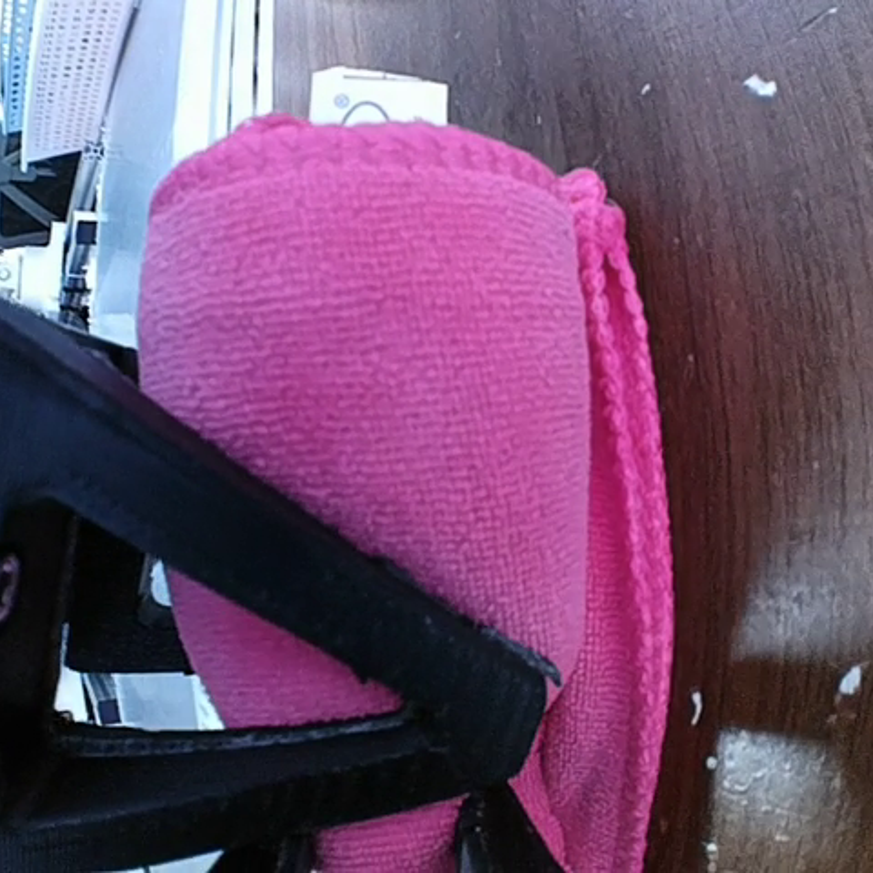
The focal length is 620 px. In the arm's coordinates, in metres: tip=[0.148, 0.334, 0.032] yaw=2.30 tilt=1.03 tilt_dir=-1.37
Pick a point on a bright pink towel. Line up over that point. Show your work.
Bright pink towel: pixel (393, 313)
Spot straight below the gripper: (503, 720)
Gap right in the image ≈ 0.029 m (as if seen from straight overhead; perspective puts the point's pixel left of the landing spot)
Gap up in the image ≈ 0.065 m
Image right, in the arm's axes = (cos(yaw), sin(yaw)) = (cos(2.30), sin(2.30)) = (-0.666, 0.746)
Image up, in the arm's axes = (-sin(yaw), cos(yaw)) = (-0.746, -0.666)
Move = gap right * image right + gap up * image up = 0.029 * (-0.666, 0.746) + 0.065 * (-0.746, -0.666) = (-0.068, -0.022) m
Target = tip + move = (0.148, 0.334) + (-0.068, -0.022) = (0.080, 0.312) m
Length of the move = sqrt((-0.068)^2 + (-0.022)^2) = 0.071 m
Lined up already (within 0.02 m)? 0.071 >= 0.02, so no
